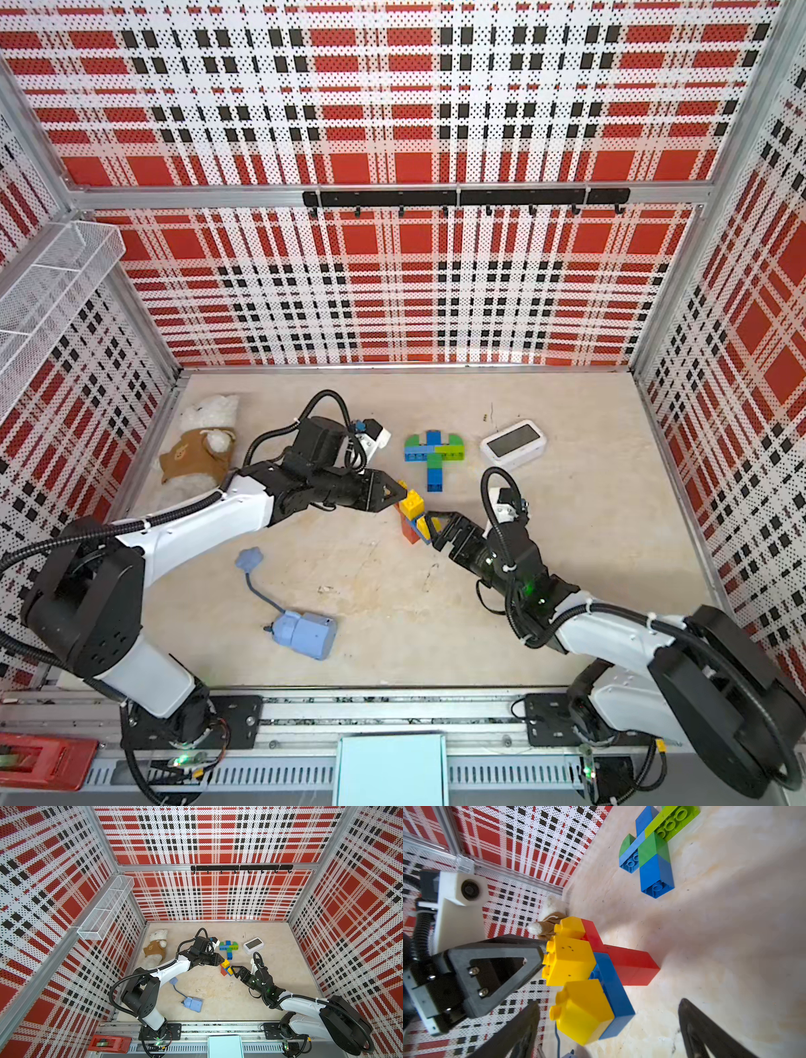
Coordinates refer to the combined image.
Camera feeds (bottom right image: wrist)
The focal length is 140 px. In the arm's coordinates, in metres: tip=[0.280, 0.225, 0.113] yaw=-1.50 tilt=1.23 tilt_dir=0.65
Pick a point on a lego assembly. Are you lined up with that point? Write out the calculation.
Lego assembly: at (605, 978)
Where the gripper would land if lowered vertically: (606, 1010)
Error right in the image ≈ -0.018 m
Error up in the image ≈ 0.021 m
Image right, in the arm's axes = (cos(yaw), sin(yaw)) = (cos(-1.50), sin(-1.50)) = (0.071, -0.997)
Image up, in the arm's axes = (-sin(yaw), cos(yaw)) = (0.997, 0.071)
Move = error right · image right + error up · image up = -0.018 · (0.071, -0.997) + 0.021 · (0.997, 0.071) = (0.020, 0.019) m
Goal = tip + move = (0.280, 0.225) + (0.020, 0.019) = (0.300, 0.244) m
Distance to move = √(0.020² + 0.019²) = 0.028 m
Lined up (within 0.02 m)? 0.028 ≥ 0.02, so no
